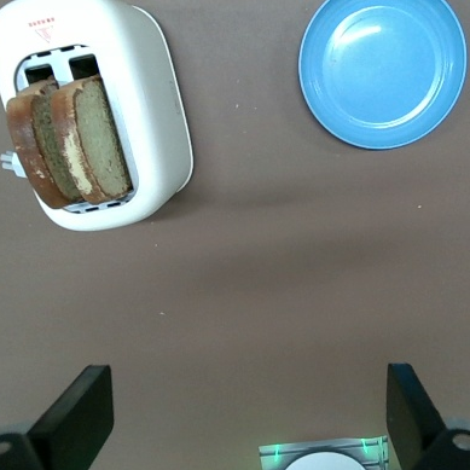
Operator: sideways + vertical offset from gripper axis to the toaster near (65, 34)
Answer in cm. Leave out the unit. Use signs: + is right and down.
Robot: (-17.9, -18.3)
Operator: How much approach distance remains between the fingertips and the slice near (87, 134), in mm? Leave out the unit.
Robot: 224
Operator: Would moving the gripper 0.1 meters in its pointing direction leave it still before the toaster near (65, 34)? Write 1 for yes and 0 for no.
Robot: 1
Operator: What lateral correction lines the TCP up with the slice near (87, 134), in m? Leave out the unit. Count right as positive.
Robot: -0.147
